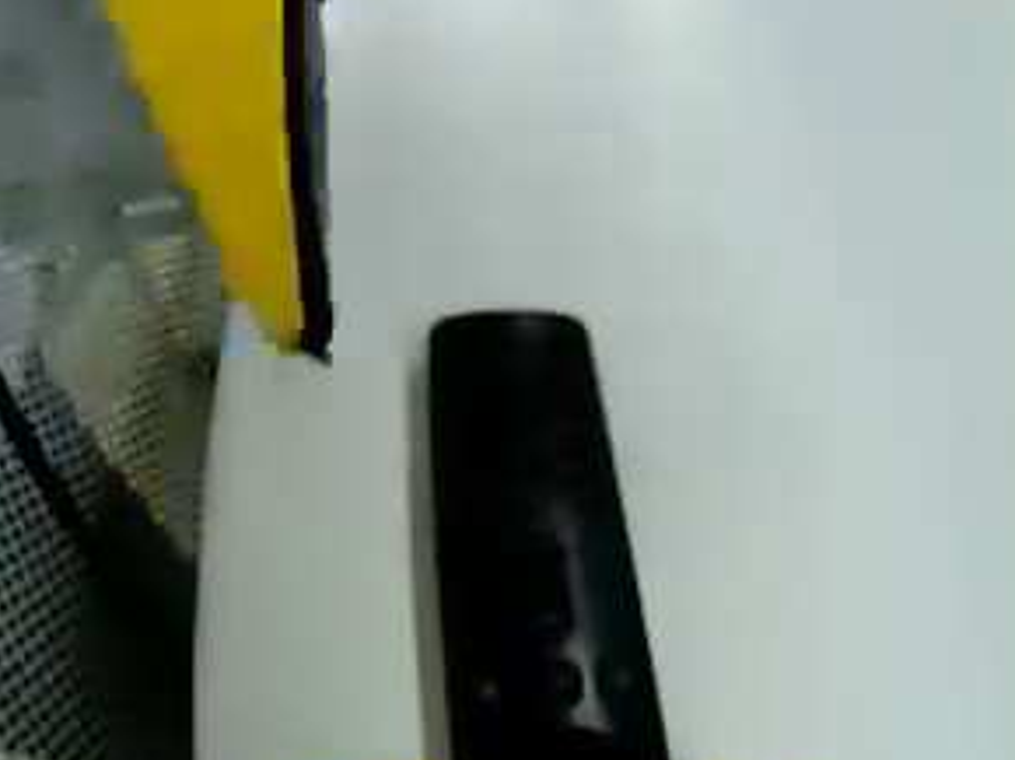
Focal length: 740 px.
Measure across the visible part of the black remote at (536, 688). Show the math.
Real size ≈ 3.5 cm
Edge pixels: (448, 698), (654, 677)
Size in pixels = √((654 − 448)² + (698 − 677)²) = 207 px
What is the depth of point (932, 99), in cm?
25.2
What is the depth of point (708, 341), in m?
0.180
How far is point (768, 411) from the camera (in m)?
0.170
